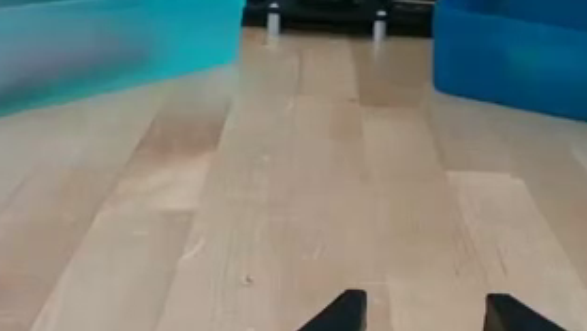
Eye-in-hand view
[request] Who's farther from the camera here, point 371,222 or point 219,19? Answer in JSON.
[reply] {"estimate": "point 219,19"}
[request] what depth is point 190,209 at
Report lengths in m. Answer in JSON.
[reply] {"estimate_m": 0.326}
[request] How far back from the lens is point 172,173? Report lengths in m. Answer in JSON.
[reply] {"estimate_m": 0.359}
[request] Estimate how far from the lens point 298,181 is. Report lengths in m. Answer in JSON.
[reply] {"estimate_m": 0.357}
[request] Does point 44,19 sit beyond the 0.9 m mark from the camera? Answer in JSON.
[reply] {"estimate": false}
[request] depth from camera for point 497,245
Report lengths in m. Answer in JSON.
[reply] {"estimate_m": 0.302}
